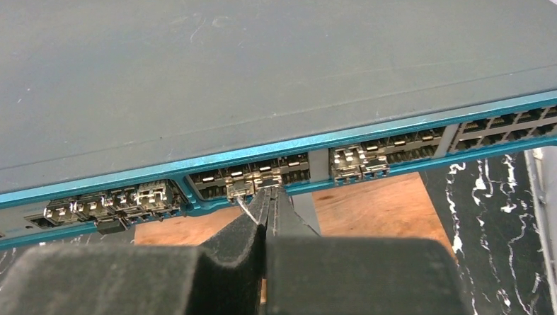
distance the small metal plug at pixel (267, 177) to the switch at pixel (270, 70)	6.1 cm
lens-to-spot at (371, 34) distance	18.2 cm
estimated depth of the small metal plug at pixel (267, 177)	15.6 cm
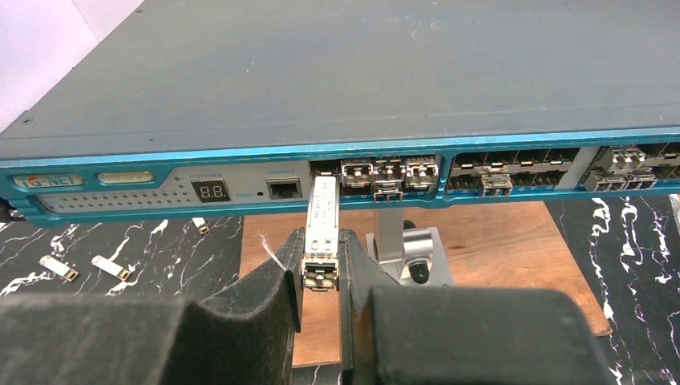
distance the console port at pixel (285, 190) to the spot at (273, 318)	10.7 cm
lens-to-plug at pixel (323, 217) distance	13.9 cm
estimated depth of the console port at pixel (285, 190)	16.9 cm
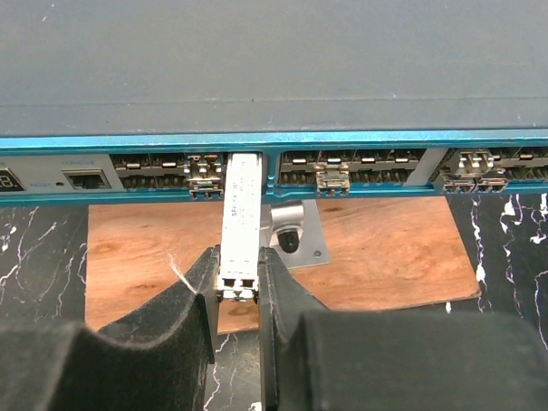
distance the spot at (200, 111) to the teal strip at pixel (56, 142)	5.3 cm
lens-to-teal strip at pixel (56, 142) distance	13.6 cm
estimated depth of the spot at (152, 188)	16.6 cm
